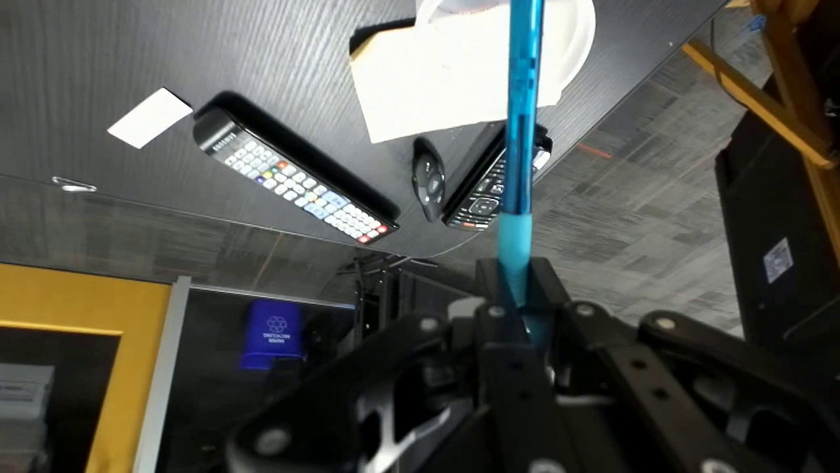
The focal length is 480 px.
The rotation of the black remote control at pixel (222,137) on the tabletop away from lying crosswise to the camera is 53 degrees.
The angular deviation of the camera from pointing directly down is 56 degrees.
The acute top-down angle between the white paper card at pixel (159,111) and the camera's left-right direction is 32 degrees.
